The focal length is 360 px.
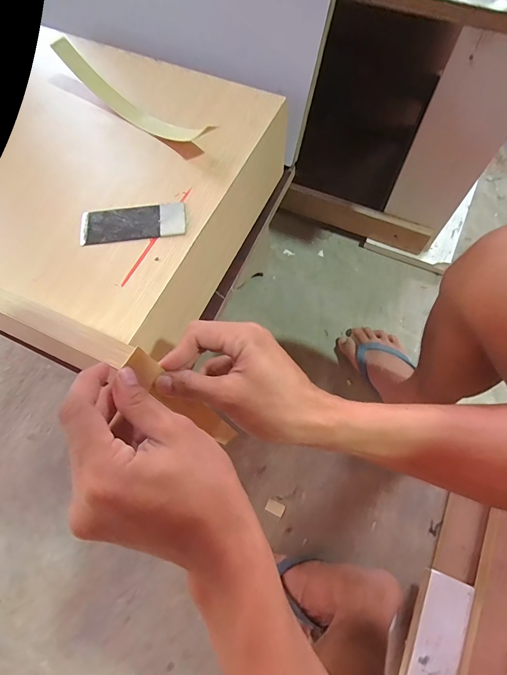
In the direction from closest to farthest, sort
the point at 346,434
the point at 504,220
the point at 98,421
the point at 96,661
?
1. the point at 98,421
2. the point at 346,434
3. the point at 96,661
4. the point at 504,220

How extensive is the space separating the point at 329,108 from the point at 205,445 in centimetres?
95.5

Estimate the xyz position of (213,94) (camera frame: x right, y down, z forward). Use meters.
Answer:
(-0.047, -0.283, 0.420)

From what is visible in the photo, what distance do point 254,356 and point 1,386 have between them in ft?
2.580

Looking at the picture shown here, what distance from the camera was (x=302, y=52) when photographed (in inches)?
24.54

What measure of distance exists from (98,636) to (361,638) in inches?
20.20

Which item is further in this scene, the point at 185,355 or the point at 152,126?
the point at 152,126

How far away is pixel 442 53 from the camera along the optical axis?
2.695 feet

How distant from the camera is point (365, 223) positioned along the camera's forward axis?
2.622 feet

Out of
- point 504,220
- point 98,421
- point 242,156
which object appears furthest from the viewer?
point 504,220

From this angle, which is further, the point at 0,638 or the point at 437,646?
the point at 0,638

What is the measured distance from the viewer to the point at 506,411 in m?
0.271

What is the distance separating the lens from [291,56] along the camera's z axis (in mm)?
634

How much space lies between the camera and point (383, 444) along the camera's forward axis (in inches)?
10.41

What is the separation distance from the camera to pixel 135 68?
447 mm

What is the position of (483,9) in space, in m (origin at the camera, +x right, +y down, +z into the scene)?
(0.242, -0.346, 0.380)

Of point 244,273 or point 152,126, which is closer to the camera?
point 152,126

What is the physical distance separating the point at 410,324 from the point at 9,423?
0.886 meters

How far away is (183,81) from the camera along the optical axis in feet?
1.422

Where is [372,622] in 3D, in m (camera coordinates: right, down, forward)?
(0.151, 0.363, 0.458)

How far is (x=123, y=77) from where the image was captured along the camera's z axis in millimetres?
445

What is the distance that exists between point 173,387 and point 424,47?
987 millimetres

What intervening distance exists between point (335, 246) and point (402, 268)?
0.161 meters
